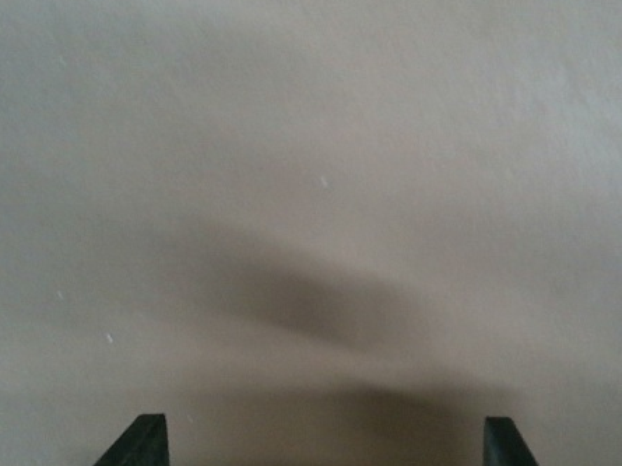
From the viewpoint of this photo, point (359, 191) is 8 inches away.
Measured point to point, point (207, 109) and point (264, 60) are 1 inch apart.
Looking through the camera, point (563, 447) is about 9 inches away.
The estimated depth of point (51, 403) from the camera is 9 inches.
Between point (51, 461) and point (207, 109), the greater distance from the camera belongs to point (51, 461).
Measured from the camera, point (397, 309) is 8 inches away.
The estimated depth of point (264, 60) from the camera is 8 inches.
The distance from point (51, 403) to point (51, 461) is 1 inch.
